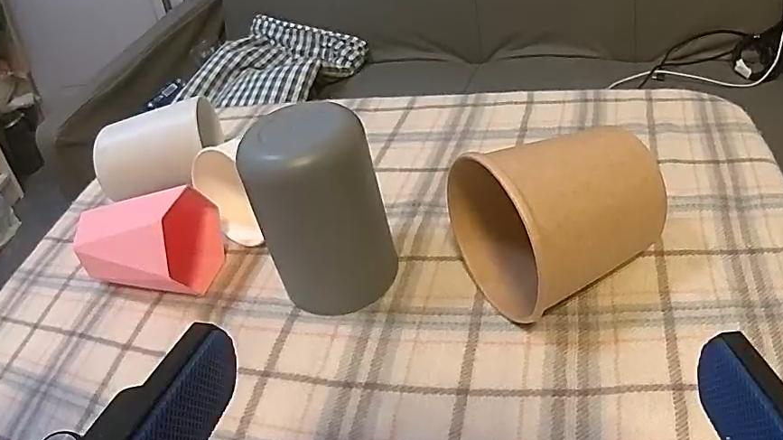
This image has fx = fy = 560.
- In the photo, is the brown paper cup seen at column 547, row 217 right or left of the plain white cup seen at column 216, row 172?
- Right.
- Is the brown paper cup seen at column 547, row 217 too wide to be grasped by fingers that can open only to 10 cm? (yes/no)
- No.
